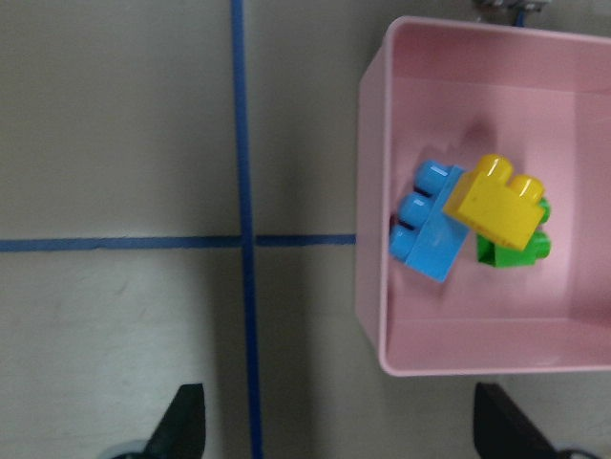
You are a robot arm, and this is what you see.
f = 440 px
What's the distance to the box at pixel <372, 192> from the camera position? About 0.331m.
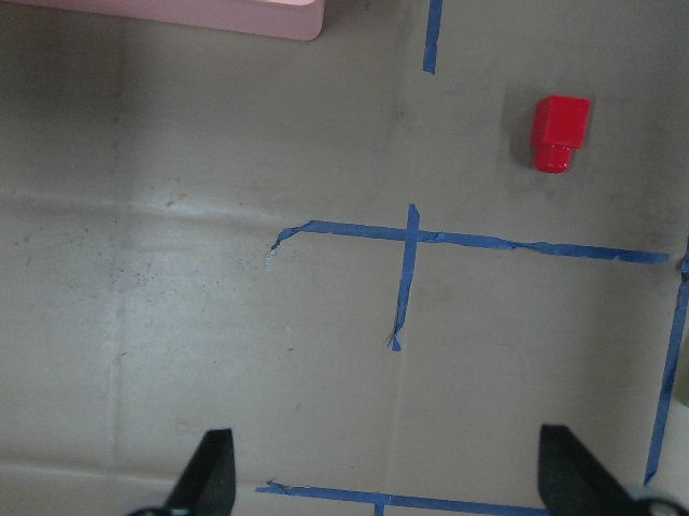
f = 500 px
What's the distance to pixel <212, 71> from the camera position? About 0.413m.
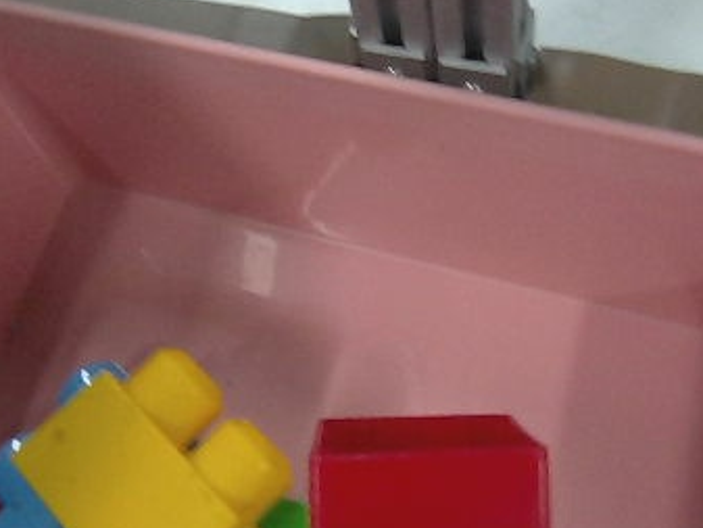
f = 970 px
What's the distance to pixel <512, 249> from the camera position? About 0.327m.
